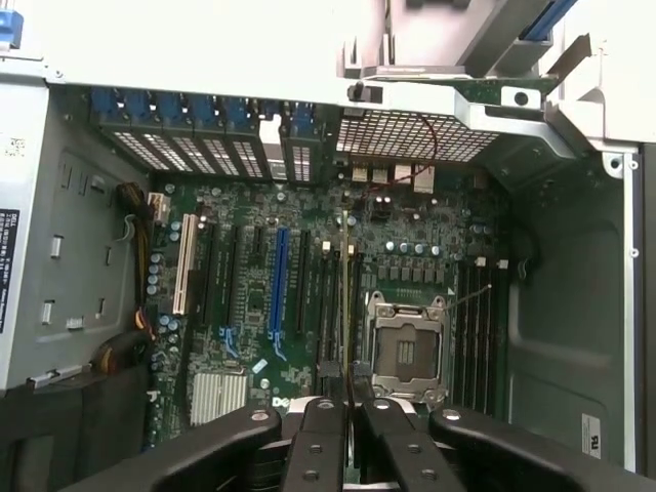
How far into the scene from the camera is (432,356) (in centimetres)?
35.5

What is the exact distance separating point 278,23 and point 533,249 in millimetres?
323

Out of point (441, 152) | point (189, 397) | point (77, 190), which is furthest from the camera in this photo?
point (189, 397)

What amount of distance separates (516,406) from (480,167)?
0.207m

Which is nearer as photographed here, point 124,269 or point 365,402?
point 365,402

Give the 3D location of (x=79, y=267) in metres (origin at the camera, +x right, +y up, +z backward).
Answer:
(-0.162, -0.010, -0.262)

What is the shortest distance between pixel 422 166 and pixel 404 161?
17 mm

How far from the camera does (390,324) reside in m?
0.353

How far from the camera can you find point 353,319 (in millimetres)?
357

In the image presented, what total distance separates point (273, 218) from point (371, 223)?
8.9 centimetres

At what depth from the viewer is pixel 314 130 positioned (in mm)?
261

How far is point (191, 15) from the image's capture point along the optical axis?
1.302 ft

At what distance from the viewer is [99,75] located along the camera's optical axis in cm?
21.6

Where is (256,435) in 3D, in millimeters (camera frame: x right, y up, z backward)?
(-16, -42, -92)

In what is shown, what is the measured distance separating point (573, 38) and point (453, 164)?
0.225 metres

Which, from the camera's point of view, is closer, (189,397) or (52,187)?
(52,187)

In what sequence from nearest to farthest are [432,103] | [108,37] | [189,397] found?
[432,103], [189,397], [108,37]

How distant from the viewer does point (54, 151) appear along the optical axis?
22.9cm

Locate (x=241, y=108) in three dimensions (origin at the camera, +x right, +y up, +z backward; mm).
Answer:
(-52, 88, -247)

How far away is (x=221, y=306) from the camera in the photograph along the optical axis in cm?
35.4

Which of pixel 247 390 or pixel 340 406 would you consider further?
pixel 247 390

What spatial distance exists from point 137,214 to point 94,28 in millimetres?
225

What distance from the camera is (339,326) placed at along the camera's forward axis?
0.350 metres
